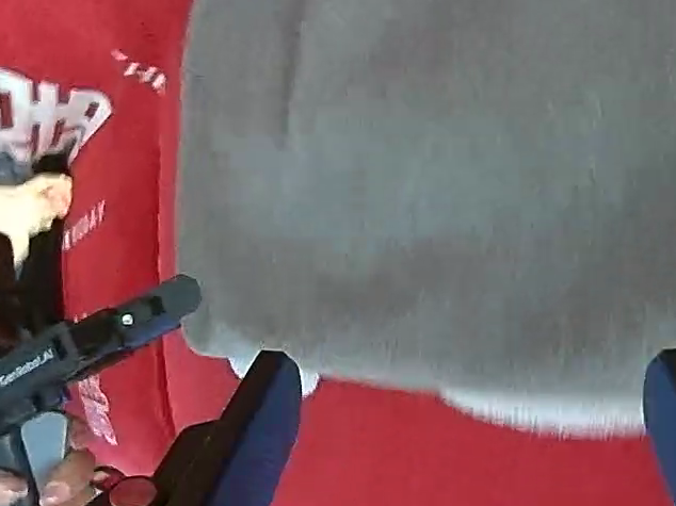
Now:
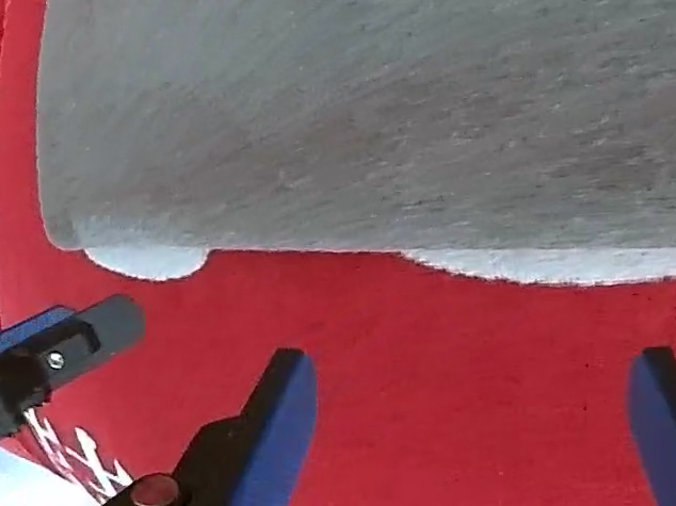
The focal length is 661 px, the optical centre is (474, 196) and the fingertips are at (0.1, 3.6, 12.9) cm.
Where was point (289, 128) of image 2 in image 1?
[350, 279]
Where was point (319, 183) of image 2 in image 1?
[373, 327]
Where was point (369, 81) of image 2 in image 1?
[403, 252]
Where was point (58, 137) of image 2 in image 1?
[196, 264]
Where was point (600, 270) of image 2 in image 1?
[581, 415]
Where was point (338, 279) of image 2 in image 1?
[400, 411]
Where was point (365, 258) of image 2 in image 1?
[417, 394]
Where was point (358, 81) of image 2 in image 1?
[396, 252]
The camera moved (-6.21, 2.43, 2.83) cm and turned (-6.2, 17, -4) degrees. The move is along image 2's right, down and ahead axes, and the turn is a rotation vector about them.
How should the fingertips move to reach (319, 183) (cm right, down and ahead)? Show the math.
Same point in image 1: (373, 327)
Lens distortion: small
Without the rotation = (373, 327) rotated by (6.2, -17, 4) degrees = (152, 247)
Shift in x = 152 − 319 = -167 px
Pixels from centre = 152 − 474 = -322 px
Depth = (focal length × move right − pixels from centre × move ahead) ÷ shift = (661 × (-6.21) − (-322) × 2.83) ÷ (-167) = (-4104.81 − (-911.26)) ÷ (-167) = -3193.55 ÷ (-167) = 19.1 cm
Right of the camera = (x − centre x) × depth ÷ focal length = (319 − 474) × 19.1 ÷ 661 = -4.5 cm
Down from the camera = (y − centre y) × depth ÷ focal length = (183 − 196) × 19.1 ÷ 661 = -0.4 cm
Offset = (right, down, depth) − fingertips = (-4.5, -0.4, 19.1) − (0.1, 3.6, 12.9) = (-4.6, -4.0, 6.2) cm
If I closed now, would that point be between the fingertips? no
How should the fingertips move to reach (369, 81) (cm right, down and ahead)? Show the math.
Same point in image 1: (403, 252)
Lens distortion: small
Without the rotation = (403, 252) rotated by (6.2, -17, 4) degrees = (191, 169)
Shift in x = 191 − 369 = -178 px
Pixels from centre = 191 − 474 = -283 px
Depth = (focal length × move right − pixels from centre × move ahead) ÷ shift = (661 × (-6.21) − (-283) × 2.83) ÷ (-178) = (-4104.81 − (-800.89)) ÷ (-178) = -3303.92 ÷ (-178) = 18.6 cm
Right of the camera = (x − centre x) × depth ÷ focal length = (369 − 474) × 18.6 ÷ 661 = -3.0 cm
Down from the camera = (y − centre y) × depth ÷ focal length = (81 − 196) × 18.6 ÷ 661 = -3.2 cm
Offset = (right, down, depth) − fingertips = (-3.0, -3.2, 18.6) − (0.1, 3.6, 12.9) = (-3.1, -6.8, 5.7) cm
If I closed now, would that point be between the fingertips? no
